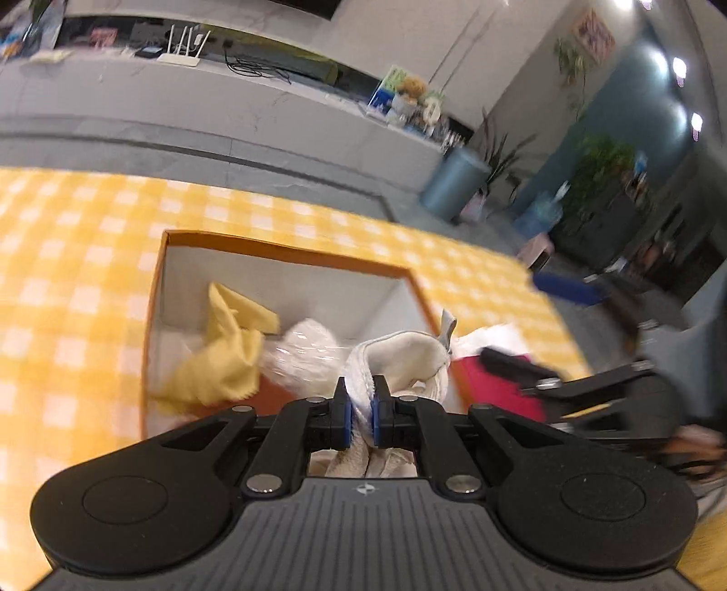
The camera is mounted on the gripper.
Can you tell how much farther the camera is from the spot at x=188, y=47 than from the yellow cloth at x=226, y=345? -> About 83.3 cm.
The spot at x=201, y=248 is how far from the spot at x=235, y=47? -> About 163.9 cm.
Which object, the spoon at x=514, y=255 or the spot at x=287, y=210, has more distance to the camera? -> I can't see the spoon here.
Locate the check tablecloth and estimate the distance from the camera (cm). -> x=82, y=218, 28.3 cm
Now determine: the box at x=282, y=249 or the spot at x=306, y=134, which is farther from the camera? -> The spot at x=306, y=134.
